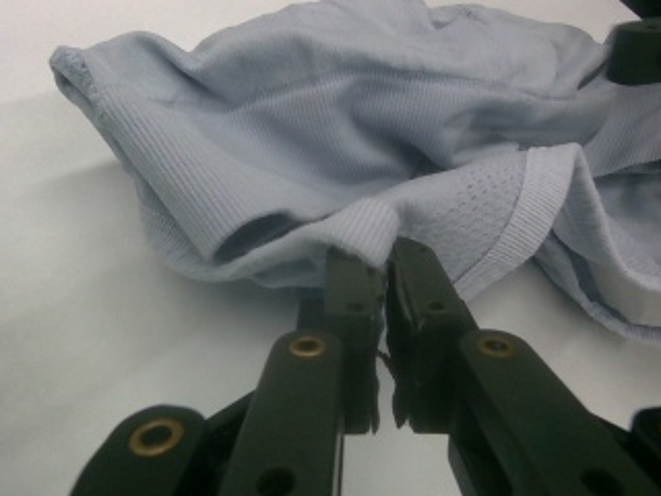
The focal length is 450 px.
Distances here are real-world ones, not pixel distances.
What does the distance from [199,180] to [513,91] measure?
0.13 metres

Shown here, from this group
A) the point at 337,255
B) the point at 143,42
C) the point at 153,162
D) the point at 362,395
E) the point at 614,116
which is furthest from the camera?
the point at 614,116

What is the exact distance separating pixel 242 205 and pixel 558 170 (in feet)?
0.34

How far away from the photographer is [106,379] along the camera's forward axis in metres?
0.14

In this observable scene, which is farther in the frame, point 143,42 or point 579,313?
point 579,313

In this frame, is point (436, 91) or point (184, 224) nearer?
point (184, 224)

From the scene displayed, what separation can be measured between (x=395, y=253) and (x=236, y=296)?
8.8 cm

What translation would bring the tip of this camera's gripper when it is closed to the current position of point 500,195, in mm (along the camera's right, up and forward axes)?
(42, 24, 23)

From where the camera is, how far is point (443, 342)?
2.97 inches

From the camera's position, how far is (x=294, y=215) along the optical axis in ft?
0.44

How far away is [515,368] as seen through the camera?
65mm

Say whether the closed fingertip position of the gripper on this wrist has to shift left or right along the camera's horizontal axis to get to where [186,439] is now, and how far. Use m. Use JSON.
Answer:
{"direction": "left", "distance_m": 0.028}

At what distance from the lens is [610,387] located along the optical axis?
20.6cm

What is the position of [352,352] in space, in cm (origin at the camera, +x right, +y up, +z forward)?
(0.4, -1.8, 7.8)

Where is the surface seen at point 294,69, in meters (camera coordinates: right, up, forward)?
(-0.013, 0.065, 0.164)

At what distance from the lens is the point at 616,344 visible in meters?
0.22

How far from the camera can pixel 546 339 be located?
0.685 feet

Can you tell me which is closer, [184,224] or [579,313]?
[184,224]

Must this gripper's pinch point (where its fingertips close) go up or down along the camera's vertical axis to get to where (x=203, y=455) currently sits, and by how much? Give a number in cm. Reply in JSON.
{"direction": "down", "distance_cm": 1.9}

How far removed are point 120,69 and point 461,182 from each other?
0.12 meters

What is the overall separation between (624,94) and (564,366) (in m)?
0.13

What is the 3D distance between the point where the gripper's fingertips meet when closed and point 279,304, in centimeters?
7.1

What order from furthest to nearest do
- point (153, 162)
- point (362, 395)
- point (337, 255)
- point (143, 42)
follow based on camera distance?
point (143, 42) → point (153, 162) → point (337, 255) → point (362, 395)

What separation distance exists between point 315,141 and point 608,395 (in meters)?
0.17

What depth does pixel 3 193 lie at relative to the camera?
0.16 metres

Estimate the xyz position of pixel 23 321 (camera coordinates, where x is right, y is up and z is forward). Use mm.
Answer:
(-100, -24, 146)

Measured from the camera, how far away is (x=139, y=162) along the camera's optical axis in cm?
12.7
